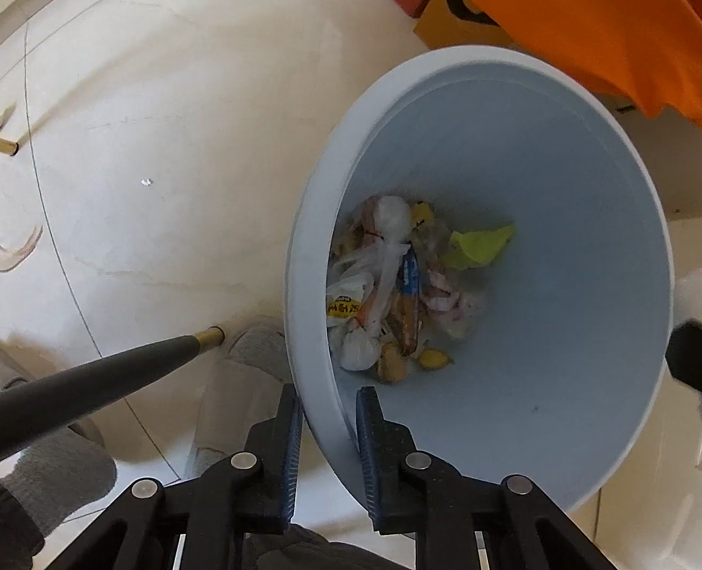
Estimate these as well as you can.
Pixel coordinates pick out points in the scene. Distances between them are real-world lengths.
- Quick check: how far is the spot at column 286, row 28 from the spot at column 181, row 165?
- From the spot at column 286, row 28 to the spot at column 181, row 165 it is 24.7 centimeters.
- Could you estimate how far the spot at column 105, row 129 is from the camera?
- The estimated depth of the spot at column 105, row 129 from the camera is 36.6 centimeters.
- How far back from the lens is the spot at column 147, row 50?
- The spot at column 147, row 50 has a depth from the camera of 37.1 centimeters.
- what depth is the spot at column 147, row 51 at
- Relative to the camera, the spot at column 147, row 51 sits at a depth of 37.1 centimeters.
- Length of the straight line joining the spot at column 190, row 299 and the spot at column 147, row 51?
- Between the spot at column 190, row 299 and the spot at column 147, row 51, the distance is 41.8 centimeters.
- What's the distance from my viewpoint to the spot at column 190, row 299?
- Relative to the camera, the spot at column 190, row 299 sits at a depth of 40.0 centimeters.
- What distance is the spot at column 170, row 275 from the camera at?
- Looking through the camera, the spot at column 170, row 275 is about 39.4 centimeters away.
